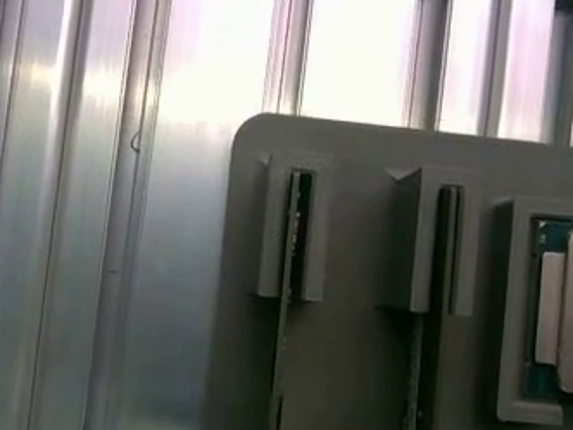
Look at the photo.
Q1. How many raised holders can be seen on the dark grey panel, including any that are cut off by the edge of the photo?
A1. There are three raised holders.

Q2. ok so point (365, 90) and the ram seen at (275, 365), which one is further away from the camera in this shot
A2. point (365, 90)

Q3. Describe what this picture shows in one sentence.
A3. A dark grey panel with raised holders containing electronic parts sits against a shiny, ridged metal surface.

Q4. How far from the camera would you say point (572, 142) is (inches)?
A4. approximately 8.0 inches

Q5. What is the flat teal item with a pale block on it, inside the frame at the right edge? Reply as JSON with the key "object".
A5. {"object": "circuit board"}

